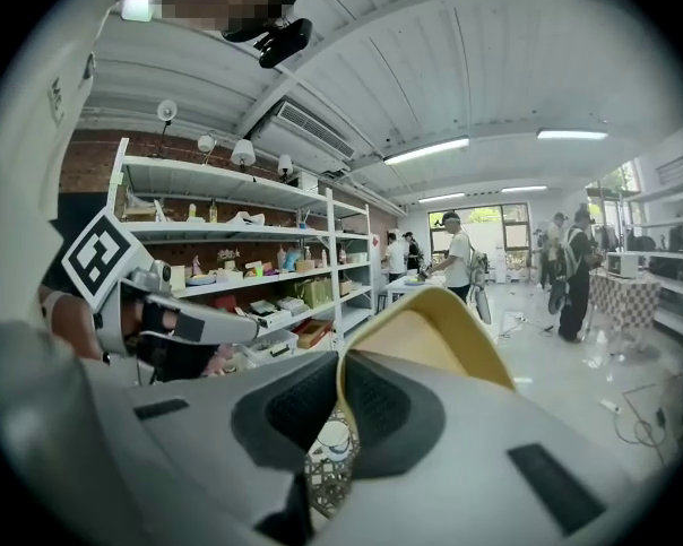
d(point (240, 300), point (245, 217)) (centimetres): 90
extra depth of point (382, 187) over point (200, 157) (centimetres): 290
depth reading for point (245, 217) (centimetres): 128
